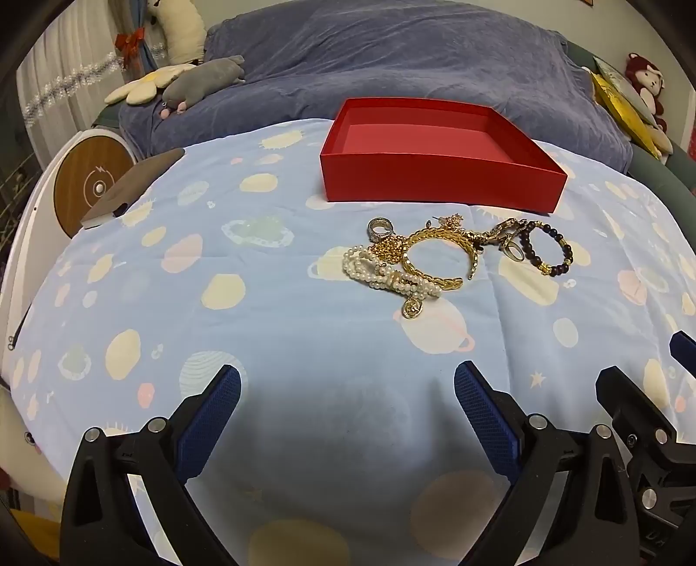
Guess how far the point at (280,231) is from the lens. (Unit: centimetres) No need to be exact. 22 cm, roughly.
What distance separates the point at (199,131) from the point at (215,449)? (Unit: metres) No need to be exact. approx 1.08 m
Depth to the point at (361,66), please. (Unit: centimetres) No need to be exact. Roughly 84 cm from the viewpoint.
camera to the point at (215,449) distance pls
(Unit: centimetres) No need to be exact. Maybe 12 cm.
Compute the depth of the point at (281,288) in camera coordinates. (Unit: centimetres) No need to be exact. Depth: 18 cm.
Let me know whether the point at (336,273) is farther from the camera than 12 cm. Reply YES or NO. YES
